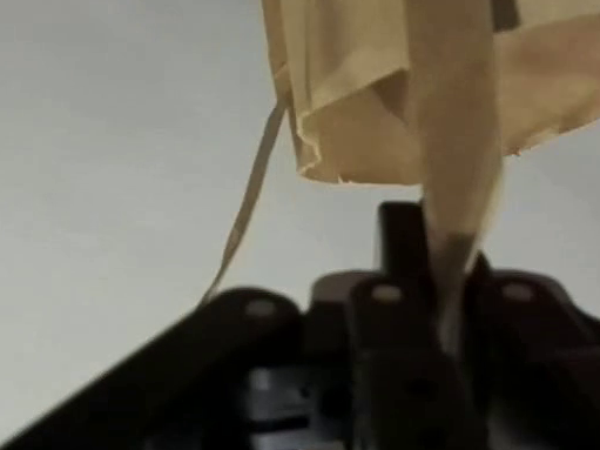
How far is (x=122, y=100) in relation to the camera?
78.4cm

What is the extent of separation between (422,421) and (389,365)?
0.01 meters

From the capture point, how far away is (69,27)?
78.5 centimetres

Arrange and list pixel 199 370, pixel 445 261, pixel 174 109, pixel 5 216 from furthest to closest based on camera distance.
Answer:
1. pixel 174 109
2. pixel 5 216
3. pixel 445 261
4. pixel 199 370

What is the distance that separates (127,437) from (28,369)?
2.025 ft

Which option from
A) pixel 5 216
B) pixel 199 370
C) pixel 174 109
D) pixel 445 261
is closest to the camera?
pixel 199 370

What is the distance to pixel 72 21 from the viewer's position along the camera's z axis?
788 mm

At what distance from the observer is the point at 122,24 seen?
808 mm

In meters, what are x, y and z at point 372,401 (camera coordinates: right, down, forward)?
(0.008, 0.020, 0.099)

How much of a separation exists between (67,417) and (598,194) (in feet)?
3.10

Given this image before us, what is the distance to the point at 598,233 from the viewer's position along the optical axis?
0.96m

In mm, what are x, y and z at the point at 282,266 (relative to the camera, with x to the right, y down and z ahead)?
(-17, 37, 794)

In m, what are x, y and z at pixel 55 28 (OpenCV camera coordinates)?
(-0.226, -0.181, 0.780)

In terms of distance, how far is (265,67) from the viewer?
85.7 centimetres

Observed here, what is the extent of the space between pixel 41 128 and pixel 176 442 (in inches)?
27.00

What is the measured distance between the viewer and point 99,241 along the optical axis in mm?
732

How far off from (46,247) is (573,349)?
2.111 feet

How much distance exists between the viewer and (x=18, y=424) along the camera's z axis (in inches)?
26.07

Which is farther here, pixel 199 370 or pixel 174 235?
pixel 174 235

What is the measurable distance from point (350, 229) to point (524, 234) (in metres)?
0.20

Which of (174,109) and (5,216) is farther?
(174,109)

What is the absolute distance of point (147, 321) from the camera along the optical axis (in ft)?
2.38
